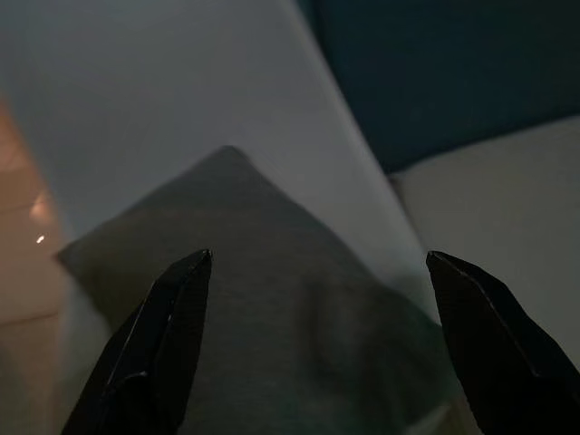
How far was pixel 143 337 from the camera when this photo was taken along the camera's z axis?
72 mm

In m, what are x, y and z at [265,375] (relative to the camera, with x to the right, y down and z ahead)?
(-0.018, 0.115, 0.260)

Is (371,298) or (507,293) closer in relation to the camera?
(507,293)

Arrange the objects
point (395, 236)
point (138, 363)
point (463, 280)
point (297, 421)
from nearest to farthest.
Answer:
point (138, 363) → point (463, 280) → point (297, 421) → point (395, 236)

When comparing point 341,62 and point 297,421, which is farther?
point 341,62

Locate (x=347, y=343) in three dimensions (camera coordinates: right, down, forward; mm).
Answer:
(40, 93, 260)

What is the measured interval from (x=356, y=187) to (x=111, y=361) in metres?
0.384

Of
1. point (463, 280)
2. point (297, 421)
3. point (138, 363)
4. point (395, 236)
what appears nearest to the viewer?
point (138, 363)

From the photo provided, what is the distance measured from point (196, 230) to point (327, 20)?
0.890ft

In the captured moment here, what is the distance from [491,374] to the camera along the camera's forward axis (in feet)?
0.256

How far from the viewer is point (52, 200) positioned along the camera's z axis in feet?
1.522

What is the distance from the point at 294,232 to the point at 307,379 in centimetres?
12.4

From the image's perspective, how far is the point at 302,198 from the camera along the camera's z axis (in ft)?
1.439

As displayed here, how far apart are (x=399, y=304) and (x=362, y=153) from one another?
22.5cm

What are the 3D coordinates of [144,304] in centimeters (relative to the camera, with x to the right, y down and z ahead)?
(-3.2, 2.0, 8.0)

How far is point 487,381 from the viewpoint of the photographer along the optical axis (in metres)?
0.080

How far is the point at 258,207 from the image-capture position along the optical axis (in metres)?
0.360

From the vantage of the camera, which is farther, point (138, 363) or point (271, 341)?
point (271, 341)

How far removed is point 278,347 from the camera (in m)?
0.267

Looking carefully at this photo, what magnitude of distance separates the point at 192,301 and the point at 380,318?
0.664ft

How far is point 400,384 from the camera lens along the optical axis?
0.810ft

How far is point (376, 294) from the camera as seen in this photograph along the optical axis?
0.906 ft

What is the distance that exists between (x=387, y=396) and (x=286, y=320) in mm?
85
